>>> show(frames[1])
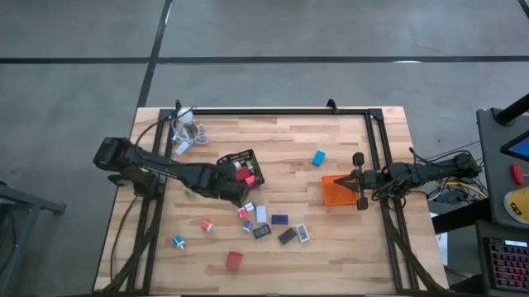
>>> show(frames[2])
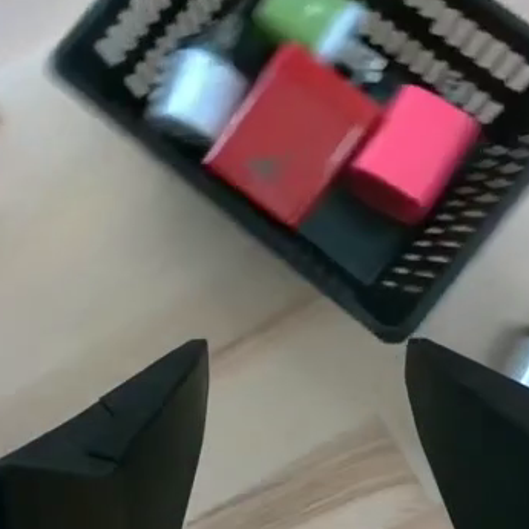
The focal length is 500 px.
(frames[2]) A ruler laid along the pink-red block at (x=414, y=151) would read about 5 centimetres.
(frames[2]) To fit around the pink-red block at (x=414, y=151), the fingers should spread 3 centimetres.
